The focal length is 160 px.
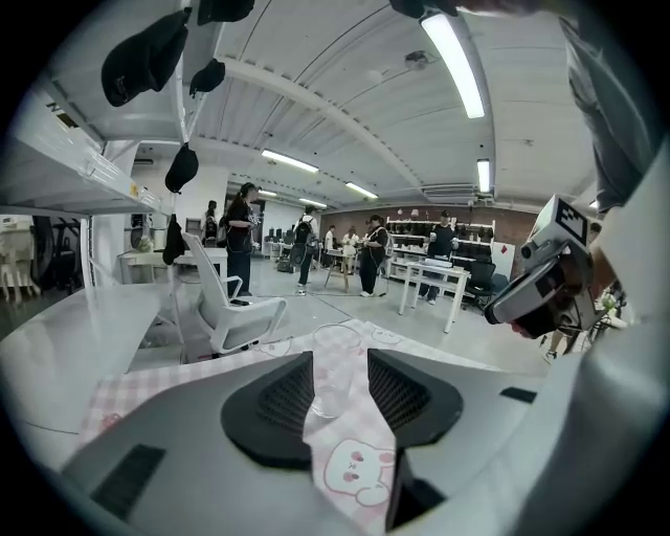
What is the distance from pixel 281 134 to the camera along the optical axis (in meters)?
2.31

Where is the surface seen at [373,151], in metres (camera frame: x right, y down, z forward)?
(0.702, -2.394, 2.655)

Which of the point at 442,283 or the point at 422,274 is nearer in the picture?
the point at 442,283

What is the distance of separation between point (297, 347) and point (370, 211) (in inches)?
206.73

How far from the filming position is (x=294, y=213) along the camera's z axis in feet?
16.73

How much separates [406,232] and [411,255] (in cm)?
69.4

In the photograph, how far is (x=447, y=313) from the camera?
7.795ft

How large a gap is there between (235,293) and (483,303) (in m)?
4.27

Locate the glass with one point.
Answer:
[336,354]

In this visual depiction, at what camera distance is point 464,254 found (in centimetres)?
322.9

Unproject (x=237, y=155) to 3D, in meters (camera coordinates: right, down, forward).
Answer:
(-2.377, -2.740, 2.846)

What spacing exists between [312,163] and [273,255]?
3.12m

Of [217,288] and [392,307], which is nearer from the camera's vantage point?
[217,288]

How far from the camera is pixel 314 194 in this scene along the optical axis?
17.294 ft

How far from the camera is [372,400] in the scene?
21.1 cm

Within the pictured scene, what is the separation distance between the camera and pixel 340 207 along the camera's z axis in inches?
204.50

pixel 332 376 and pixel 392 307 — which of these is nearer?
pixel 332 376

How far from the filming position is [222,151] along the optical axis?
8.476ft
